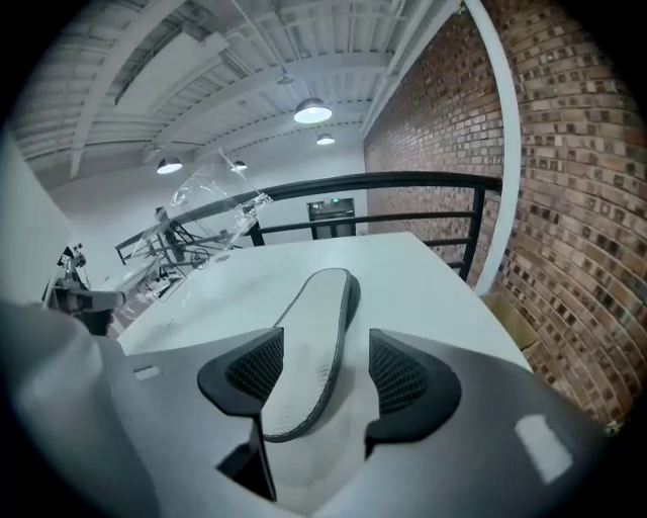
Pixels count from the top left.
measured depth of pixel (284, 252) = 49.2 cm
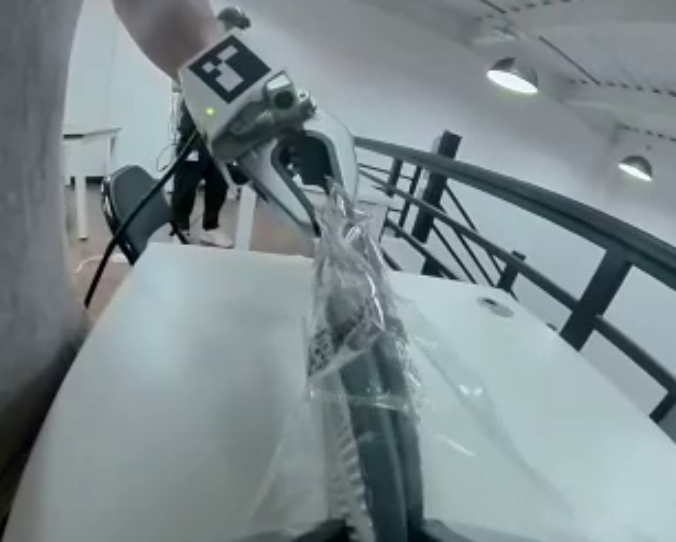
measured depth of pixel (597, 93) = 396.8 cm
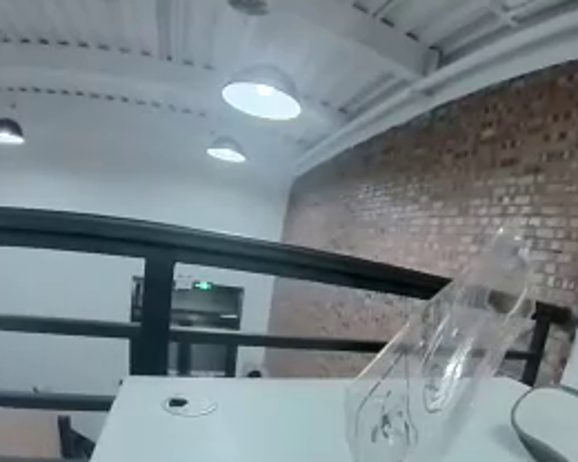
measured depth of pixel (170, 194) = 575.5 cm
